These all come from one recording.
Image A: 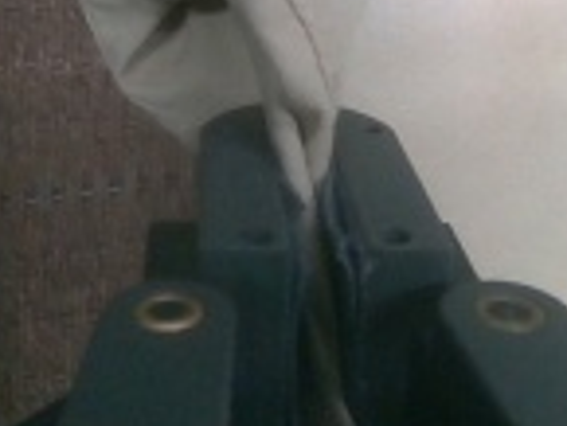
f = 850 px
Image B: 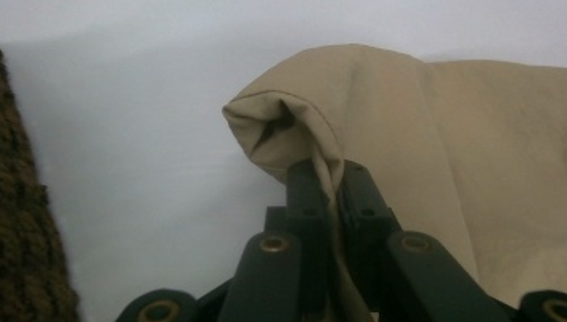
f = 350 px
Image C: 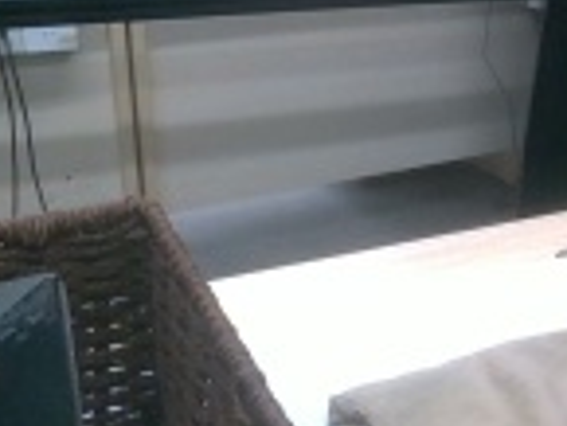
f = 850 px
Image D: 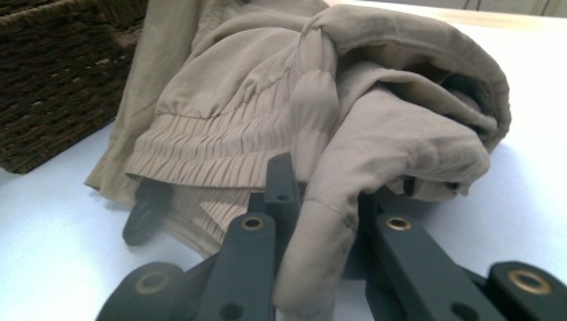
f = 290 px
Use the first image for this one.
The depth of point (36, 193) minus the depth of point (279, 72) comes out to 9.1in.
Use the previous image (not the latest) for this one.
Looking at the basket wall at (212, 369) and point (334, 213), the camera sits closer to the basket wall at (212, 369).
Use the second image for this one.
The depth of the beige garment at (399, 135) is 7.0in.
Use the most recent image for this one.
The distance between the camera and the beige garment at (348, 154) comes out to 3.1in.
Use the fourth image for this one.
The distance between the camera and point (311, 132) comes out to 3.9in.
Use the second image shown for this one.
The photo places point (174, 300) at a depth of 2.4in.
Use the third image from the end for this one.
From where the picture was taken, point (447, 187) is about 7.1in away.
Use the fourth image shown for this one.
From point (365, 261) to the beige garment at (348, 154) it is 1.2in.
